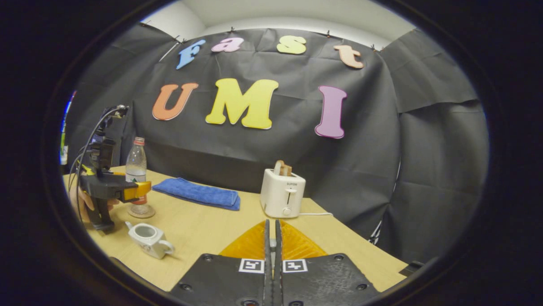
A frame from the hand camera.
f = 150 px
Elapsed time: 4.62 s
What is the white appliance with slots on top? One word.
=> Toaster
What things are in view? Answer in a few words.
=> Toaster, blue towel, bottle, teapot, colourful letters, grippers, table
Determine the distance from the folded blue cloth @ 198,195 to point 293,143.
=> 49.4 centimeters
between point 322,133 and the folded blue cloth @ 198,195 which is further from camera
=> point 322,133
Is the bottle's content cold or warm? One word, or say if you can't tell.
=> Unknown
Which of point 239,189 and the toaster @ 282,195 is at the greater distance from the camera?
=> point 239,189
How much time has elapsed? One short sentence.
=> The elapsed time is 4.62 s.
